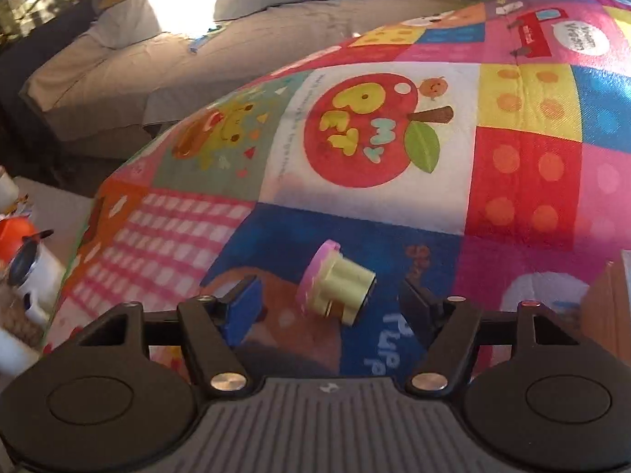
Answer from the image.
Operator: Would the gripper, opening to 30 millimetres, be wide enough for the pink-and-yellow jar?
Robot: No
Operator: Given that the pink-and-yellow jar won't move, must the cardboard box at (608, 318) go left or right to reach it?
Robot: Left
